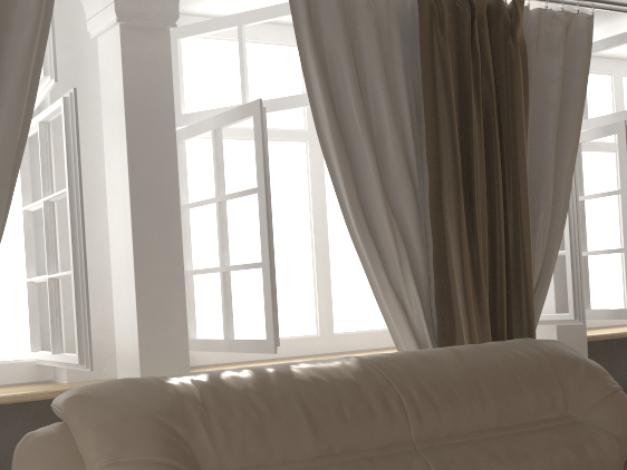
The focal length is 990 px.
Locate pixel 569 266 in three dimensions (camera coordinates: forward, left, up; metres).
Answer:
(4.49, -1.12, -0.14)

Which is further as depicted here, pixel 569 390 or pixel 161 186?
pixel 161 186

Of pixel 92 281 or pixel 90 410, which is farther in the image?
pixel 92 281

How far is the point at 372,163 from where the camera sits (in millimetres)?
3616

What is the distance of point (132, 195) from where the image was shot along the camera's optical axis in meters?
3.48

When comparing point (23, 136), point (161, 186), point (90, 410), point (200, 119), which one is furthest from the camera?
point (200, 119)

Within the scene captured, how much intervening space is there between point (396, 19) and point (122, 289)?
4.67ft

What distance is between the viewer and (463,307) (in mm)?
3653

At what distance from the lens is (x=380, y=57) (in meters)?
3.69

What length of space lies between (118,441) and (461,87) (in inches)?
85.4

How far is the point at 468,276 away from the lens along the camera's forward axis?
3.67m

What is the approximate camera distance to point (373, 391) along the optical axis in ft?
8.75

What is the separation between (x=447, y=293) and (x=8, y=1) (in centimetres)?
186

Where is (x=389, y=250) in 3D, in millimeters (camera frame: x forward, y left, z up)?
(3665, -277, -57)

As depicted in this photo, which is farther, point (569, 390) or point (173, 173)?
point (173, 173)

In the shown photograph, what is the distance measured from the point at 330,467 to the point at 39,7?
1.60 metres

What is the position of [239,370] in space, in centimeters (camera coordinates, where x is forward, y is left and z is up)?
(262, 20, -36)

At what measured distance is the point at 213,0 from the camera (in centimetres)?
407

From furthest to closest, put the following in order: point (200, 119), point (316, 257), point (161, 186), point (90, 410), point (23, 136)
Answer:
1. point (316, 257)
2. point (200, 119)
3. point (161, 186)
4. point (23, 136)
5. point (90, 410)

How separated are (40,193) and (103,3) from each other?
2.50 feet

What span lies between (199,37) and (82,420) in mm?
2357

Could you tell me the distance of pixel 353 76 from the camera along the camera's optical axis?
3.60 m

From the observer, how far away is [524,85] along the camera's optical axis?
13.3 feet
